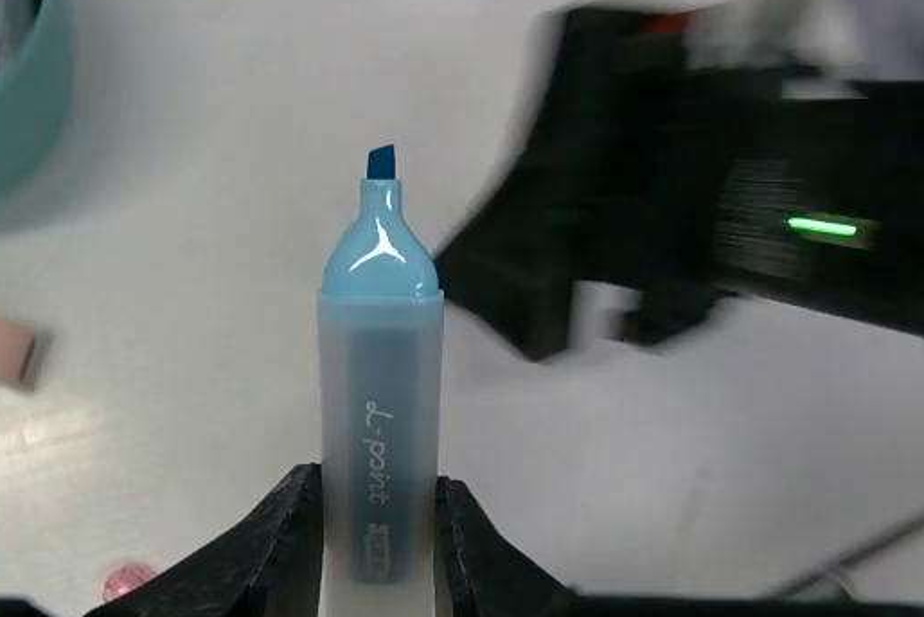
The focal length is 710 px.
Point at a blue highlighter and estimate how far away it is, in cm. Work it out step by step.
Location: (376, 427)
Endpoints: (322, 401), (439, 401)
Size in the image = 439 - 322 = 117 px
Real size ≈ 2.2 cm
Depth = focal length · real size / size in the image = 710 · 2.2 / 117 = 13.4 cm
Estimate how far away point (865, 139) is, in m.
0.174
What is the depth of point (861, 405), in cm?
46.3
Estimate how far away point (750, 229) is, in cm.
19.4
